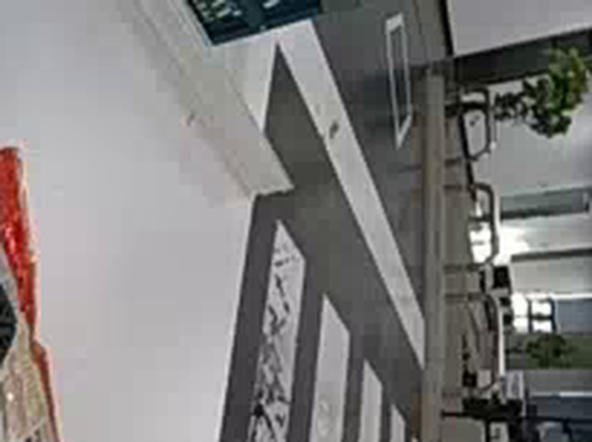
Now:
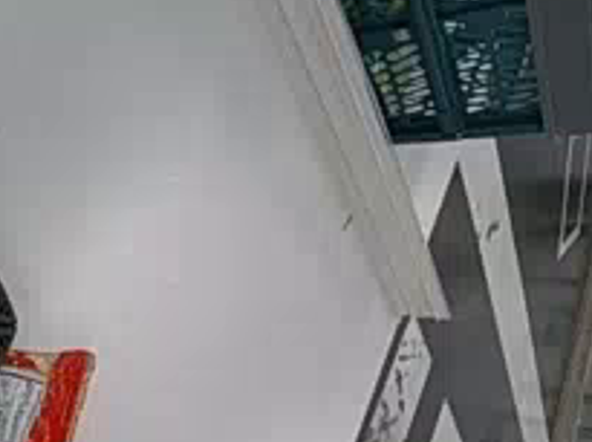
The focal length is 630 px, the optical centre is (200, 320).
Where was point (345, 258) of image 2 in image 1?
[195, 151]
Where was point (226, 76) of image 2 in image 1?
[62, 4]
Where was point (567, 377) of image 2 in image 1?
[426, 253]
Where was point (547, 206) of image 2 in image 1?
[379, 100]
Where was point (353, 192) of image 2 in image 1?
[190, 92]
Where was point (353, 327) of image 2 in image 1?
[216, 209]
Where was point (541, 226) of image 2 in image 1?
[378, 120]
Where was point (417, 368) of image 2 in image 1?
[293, 270]
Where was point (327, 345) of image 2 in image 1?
[197, 225]
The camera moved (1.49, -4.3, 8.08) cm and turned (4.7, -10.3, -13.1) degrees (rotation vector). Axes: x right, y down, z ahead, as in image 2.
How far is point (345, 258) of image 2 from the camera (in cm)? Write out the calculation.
In image 1: (195, 151)
Lens distortion: small
With the camera's turn undone = (195, 151) rotated by (-4.7, 10.3, 13.1) degrees = (340, 218)
Disparity in y = 218 - 258 = -40 px
Pixels from centre = 218 - 320 = -102 px
Depth = (focal length * move down - pixels from centre * move ahead) / disparity = (630 * (-4.3) - (-102) * 8.08) / (-40) = (-2709 - (-824.16)) / (-40) = -1884.84 / (-40) = 47.1 cm
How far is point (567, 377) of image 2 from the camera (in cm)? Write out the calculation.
In image 1: (426, 253)
Lens distortion: small
With the camera's turn undone = (426, 253) rotated by (-4.7, 10.3, 13.1) degrees = (567, 372)
Disparity in y = 372 - 377 = -5 px, too small to triangulate
Estimated depth ~ 621.2 cm
